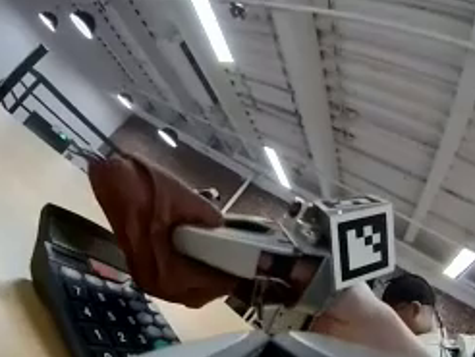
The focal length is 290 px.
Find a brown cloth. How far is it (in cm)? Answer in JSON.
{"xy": [145, 203], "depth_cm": 22.1}
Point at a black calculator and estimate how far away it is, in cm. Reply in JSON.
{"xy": [107, 319], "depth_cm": 16.6}
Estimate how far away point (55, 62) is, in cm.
467.5
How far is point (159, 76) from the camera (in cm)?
515.2
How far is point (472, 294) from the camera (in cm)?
406.1
